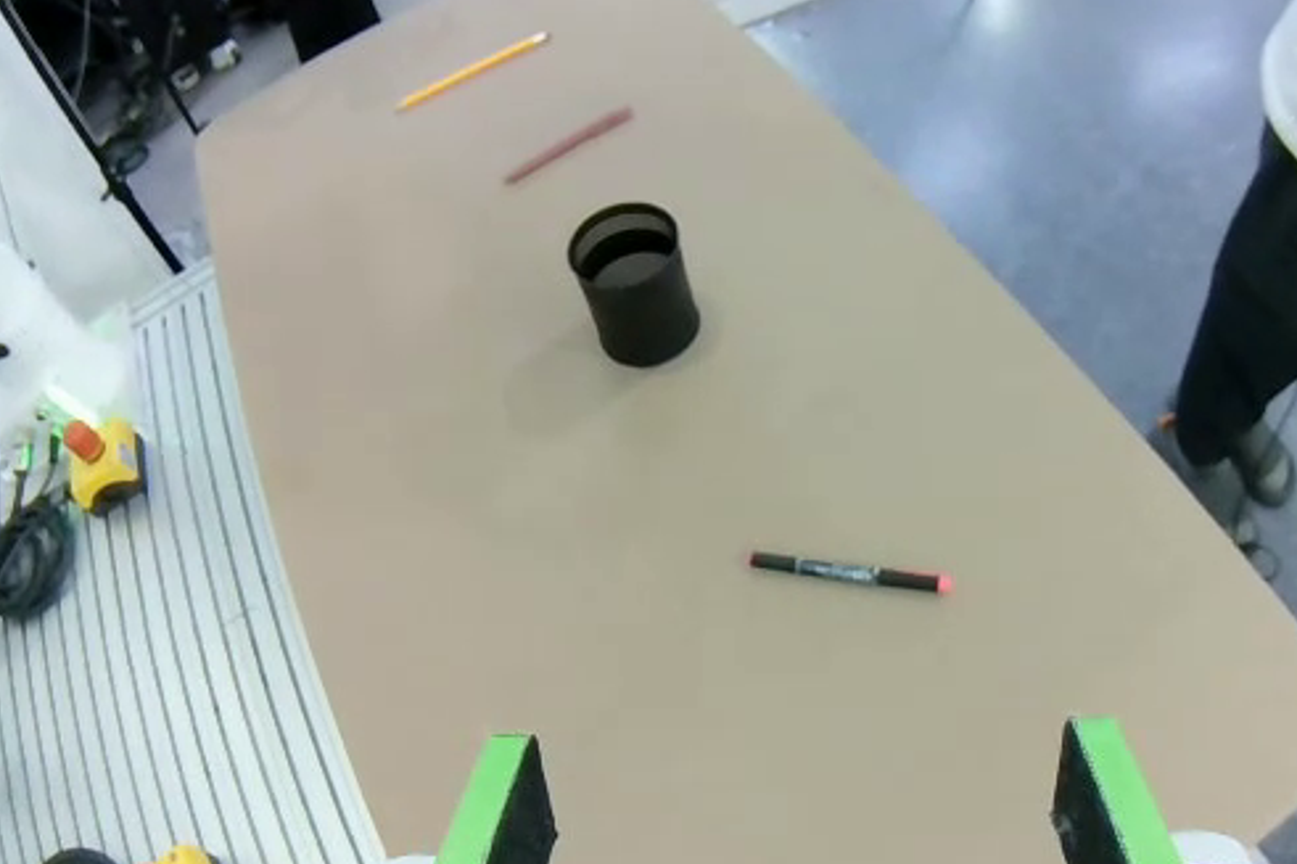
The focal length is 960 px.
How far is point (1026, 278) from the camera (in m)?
1.905
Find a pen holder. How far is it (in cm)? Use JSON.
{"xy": [624, 249], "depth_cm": 70.6}
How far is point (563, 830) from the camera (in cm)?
56.7
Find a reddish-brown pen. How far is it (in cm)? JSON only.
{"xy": [619, 117], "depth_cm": 88.1}
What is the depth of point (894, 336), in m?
0.726
